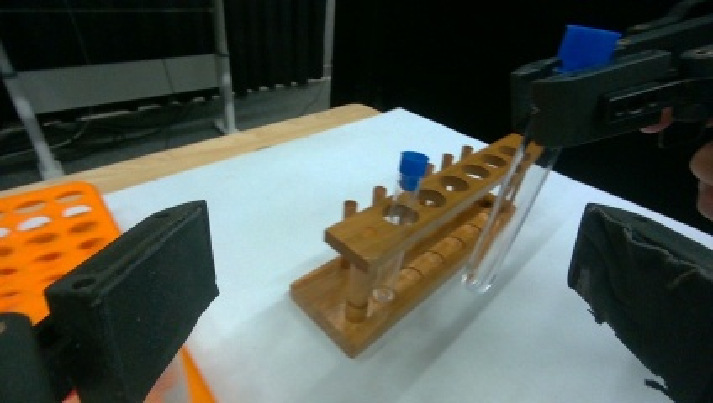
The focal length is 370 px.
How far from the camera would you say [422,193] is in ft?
0.83

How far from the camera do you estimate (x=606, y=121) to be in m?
0.12

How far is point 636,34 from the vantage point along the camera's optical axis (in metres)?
0.15

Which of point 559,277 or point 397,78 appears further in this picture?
point 397,78

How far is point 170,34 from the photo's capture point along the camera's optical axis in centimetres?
180.0

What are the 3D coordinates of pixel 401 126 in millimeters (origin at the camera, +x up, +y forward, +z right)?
(115, 558, 68)

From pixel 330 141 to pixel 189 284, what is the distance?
430mm

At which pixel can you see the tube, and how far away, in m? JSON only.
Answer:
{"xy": [508, 219], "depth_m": 0.148}

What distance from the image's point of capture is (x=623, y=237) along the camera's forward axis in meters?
0.07

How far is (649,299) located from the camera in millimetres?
64

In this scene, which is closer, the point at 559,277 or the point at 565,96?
the point at 565,96

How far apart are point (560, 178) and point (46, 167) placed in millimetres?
1698

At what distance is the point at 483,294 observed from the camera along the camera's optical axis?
29.1 centimetres

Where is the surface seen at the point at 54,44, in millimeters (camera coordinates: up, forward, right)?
(652, 1496, -1246)

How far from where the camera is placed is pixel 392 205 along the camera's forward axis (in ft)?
0.74

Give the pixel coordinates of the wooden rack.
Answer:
(421, 244)

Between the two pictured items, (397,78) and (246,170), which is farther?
(397,78)

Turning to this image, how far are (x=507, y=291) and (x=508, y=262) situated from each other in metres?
0.04

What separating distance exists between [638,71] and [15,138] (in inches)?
88.32
